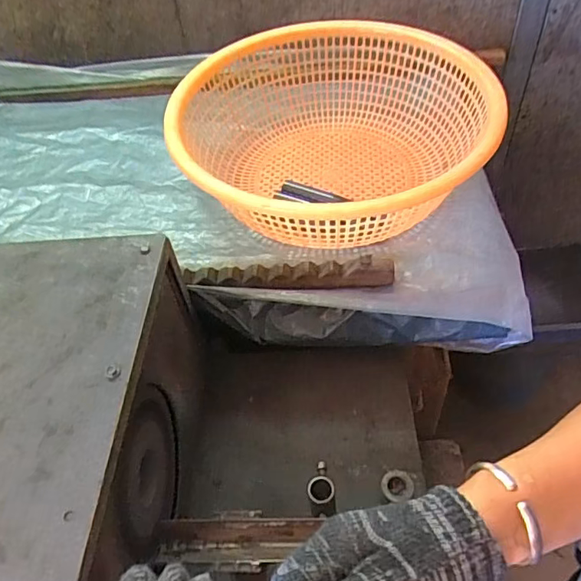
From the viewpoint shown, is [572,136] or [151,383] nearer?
[151,383]

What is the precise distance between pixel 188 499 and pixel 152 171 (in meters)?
0.471

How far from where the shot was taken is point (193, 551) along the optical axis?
1.582ft

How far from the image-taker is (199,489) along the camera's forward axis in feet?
1.883

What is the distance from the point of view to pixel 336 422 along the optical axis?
626 millimetres

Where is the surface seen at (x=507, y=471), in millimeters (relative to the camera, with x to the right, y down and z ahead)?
(135, 113, 322)

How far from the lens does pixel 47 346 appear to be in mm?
447

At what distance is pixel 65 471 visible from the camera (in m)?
0.374

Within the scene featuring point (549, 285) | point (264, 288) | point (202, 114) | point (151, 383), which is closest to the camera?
point (151, 383)

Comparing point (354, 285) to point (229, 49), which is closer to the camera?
point (354, 285)

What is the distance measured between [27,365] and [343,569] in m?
0.308

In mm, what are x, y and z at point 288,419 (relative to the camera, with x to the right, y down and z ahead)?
(-2, 159, 631)

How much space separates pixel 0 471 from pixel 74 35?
83.4 cm

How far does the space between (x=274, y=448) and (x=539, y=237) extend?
0.942 m

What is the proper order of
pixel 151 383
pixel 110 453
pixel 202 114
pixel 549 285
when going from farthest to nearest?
1. pixel 549 285
2. pixel 202 114
3. pixel 151 383
4. pixel 110 453

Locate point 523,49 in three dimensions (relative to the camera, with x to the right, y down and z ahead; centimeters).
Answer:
(42.3, -43.8, 93.5)

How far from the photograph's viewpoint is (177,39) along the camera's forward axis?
0.937 meters

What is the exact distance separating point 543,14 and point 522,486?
0.902 metres

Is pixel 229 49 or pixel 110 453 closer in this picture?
pixel 110 453

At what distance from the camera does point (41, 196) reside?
74.9cm

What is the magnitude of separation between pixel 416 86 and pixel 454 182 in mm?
287

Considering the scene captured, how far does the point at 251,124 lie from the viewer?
798 millimetres

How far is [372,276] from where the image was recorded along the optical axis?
595mm
